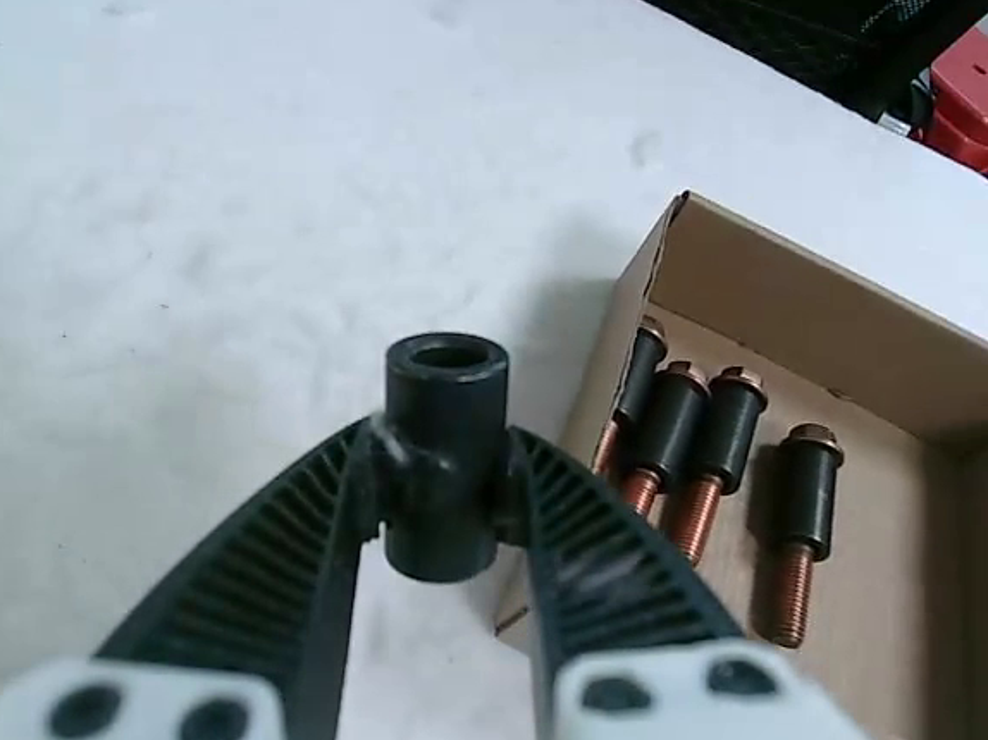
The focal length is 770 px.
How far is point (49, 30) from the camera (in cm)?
28.6
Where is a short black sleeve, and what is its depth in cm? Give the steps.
Pixel: (441, 530)
Edges: (438, 332), (444, 582)
Span in pixels = sqrt((444 - 438)^2 + (582 - 332)^2) = 250 px
True span: about 4.3 cm
Distance from the camera = focal length * true span / span in pixels = 770 * 4.3 / 250 = 13.2 cm
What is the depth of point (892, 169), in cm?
38.4
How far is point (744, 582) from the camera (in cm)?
23.2
